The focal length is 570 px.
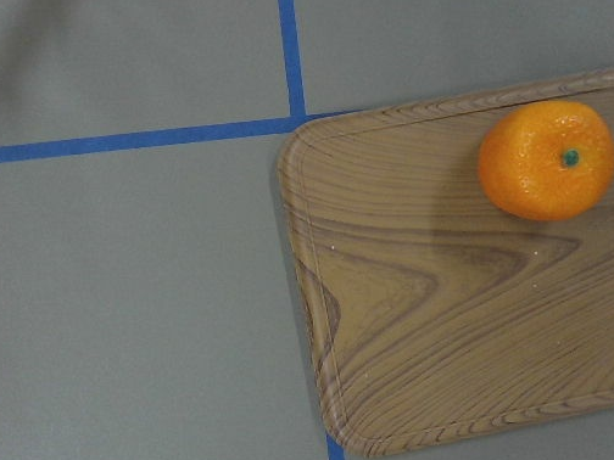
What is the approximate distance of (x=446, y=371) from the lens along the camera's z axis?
360mm

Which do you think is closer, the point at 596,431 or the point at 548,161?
the point at 548,161

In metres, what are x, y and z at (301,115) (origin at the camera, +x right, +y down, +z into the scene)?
(-0.004, -0.075, 0.368)

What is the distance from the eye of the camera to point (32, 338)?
0.36 m

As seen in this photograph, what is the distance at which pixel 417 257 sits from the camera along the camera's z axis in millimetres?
360

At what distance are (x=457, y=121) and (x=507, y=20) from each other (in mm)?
79

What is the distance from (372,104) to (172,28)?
0.452 ft

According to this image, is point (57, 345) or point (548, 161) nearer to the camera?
point (548, 161)

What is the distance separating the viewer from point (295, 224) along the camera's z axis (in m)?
0.36

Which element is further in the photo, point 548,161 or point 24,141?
point 24,141

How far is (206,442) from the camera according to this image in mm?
366

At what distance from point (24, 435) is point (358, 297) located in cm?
22.9

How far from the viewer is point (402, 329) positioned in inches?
14.14

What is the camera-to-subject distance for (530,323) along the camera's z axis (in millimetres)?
363

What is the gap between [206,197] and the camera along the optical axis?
366mm

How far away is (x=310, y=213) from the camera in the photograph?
357mm

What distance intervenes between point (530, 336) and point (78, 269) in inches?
11.50

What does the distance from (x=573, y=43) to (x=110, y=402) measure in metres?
0.38

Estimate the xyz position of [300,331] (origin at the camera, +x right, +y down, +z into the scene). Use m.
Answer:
(-0.004, 0.066, 0.368)

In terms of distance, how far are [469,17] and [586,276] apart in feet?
0.61

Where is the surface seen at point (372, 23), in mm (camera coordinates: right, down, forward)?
(43, -135, 369)
